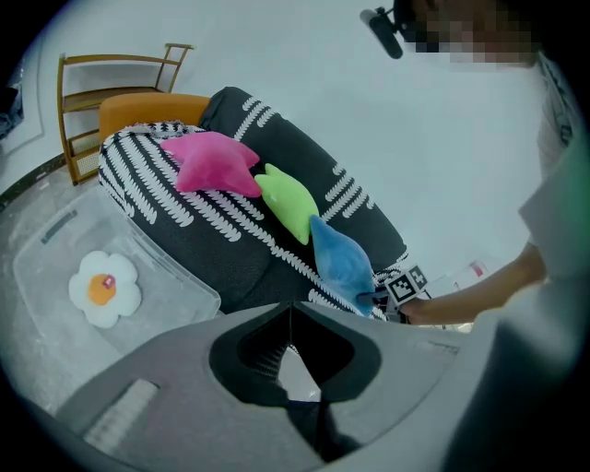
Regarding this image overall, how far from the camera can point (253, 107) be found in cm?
58.2

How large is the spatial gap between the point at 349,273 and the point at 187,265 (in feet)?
1.58

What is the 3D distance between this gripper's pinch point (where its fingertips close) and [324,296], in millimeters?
419

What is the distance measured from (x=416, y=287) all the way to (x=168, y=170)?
770 mm

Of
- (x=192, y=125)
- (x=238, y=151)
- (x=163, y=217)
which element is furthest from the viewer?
(x=192, y=125)

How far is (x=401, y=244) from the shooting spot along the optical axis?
0.81 m

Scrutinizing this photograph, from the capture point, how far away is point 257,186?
1.332ft

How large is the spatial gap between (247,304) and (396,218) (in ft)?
3.08

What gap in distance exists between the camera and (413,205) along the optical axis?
0.68 metres

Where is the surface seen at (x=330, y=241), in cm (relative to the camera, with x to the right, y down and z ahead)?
(12.2, 2.7, 43.2)

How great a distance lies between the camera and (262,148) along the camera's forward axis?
66.8cm

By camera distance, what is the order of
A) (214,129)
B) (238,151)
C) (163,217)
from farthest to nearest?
(214,129) > (238,151) > (163,217)

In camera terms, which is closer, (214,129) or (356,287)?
(356,287)

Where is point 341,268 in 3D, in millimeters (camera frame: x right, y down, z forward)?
(152, 112, 408)

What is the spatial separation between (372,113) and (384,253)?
820 millimetres

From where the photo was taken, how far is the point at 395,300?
27.4cm

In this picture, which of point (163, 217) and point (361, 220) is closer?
point (163, 217)

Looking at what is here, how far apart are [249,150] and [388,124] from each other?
2.241 feet

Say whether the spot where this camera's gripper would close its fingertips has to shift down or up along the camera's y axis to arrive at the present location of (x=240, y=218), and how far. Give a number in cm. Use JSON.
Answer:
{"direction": "up", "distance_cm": 10.2}

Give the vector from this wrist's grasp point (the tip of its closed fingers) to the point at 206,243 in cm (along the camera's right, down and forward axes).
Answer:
(-24.4, -2.2, 23.8)

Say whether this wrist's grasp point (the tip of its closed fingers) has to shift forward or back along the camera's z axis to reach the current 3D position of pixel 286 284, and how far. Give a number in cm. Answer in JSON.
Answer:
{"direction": "forward", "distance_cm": 30.7}

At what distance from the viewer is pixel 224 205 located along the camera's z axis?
1.404 ft

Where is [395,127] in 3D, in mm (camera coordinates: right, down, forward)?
(520, -527, 502)

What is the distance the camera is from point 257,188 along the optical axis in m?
0.41

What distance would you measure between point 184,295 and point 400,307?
624 millimetres

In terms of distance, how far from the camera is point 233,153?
0.37 metres

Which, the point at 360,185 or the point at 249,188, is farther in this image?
the point at 360,185
